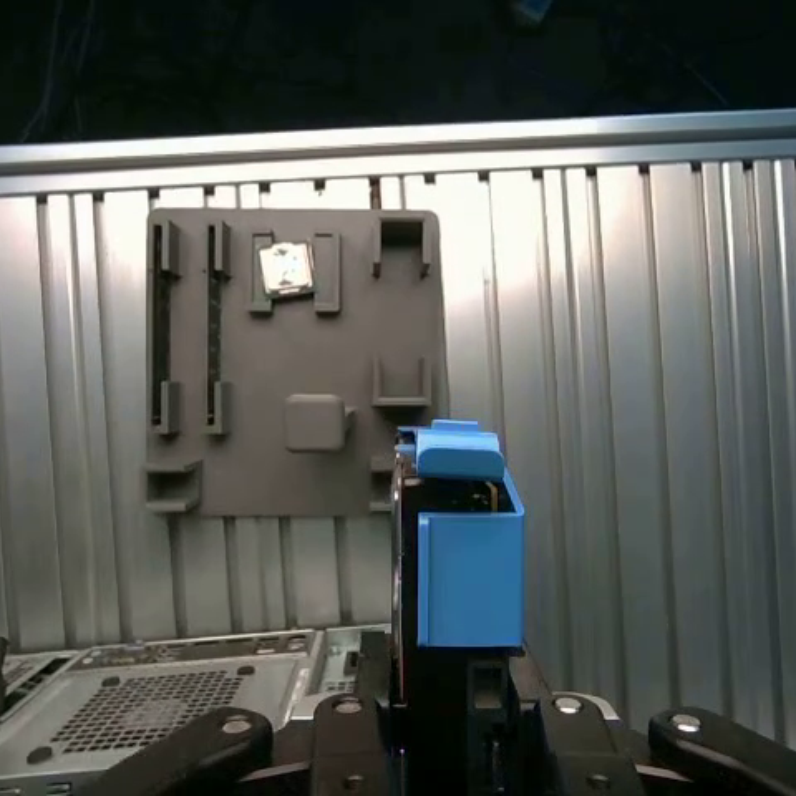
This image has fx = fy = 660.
Do you think the grey holder plate at pixel (297, 364) is narrow enough for the gripper fingers if they open to 20 inches? yes
In this wrist-camera shot, is the disk to the right or the left of the grey holder plate at pixel (297, 364)? right
For the grey holder plate at pixel (297, 364) to reach the disk, which depth direction relative to the camera is needed: farther or closer? closer
Which direction on screen, down or up, brings the disk to the grey holder plate at pixel (297, 364)? up
